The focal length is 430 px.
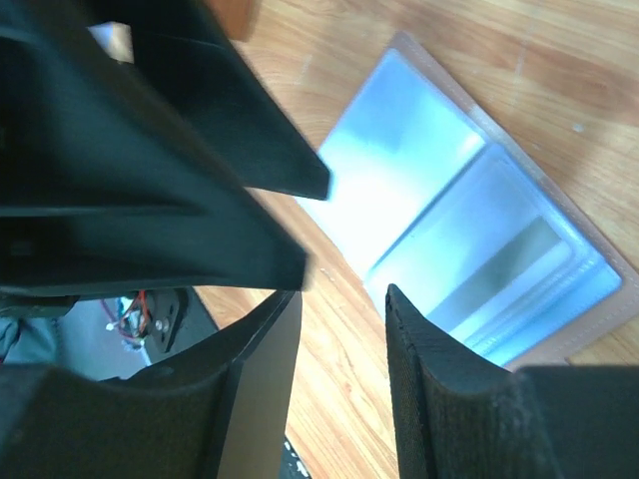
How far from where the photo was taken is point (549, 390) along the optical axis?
0.031 m

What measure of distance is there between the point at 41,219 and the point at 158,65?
0.066 metres

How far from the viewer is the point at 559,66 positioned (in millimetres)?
158

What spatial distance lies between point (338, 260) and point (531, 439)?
0.222 meters

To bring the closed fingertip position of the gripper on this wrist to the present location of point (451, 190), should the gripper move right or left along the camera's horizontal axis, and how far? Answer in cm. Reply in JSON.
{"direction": "right", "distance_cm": 5.1}

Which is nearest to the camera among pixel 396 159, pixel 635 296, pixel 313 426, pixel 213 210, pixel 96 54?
pixel 96 54

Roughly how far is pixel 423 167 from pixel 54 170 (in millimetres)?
144

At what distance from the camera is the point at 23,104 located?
0.100 m

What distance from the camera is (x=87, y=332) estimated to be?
2.036ft

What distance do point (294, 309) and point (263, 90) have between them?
7.9 centimetres

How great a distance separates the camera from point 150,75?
15.2cm

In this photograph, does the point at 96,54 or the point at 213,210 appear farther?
the point at 213,210

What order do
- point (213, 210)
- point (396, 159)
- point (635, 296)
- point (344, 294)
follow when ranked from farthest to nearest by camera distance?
1. point (344, 294)
2. point (396, 159)
3. point (635, 296)
4. point (213, 210)

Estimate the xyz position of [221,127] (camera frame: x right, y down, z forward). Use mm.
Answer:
(-36, -41, 161)

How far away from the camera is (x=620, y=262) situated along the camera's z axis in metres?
0.144

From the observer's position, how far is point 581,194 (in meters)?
0.153

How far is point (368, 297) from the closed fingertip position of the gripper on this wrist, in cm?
8.9

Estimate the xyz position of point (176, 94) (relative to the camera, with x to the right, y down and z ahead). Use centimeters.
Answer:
(-5.0, -5.1, 15.5)

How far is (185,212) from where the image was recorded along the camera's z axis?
4.48 inches

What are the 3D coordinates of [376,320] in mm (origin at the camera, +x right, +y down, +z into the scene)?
(32, 44, 231)

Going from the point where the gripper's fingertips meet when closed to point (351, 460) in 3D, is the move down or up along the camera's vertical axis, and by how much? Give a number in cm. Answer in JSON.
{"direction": "down", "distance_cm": 10.9}

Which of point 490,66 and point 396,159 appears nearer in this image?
point 490,66

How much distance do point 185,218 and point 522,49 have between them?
0.149m

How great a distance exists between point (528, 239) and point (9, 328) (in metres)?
0.811

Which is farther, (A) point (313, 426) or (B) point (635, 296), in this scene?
(A) point (313, 426)

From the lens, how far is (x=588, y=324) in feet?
0.497

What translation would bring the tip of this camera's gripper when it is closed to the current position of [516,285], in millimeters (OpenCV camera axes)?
(69, -1, 11)
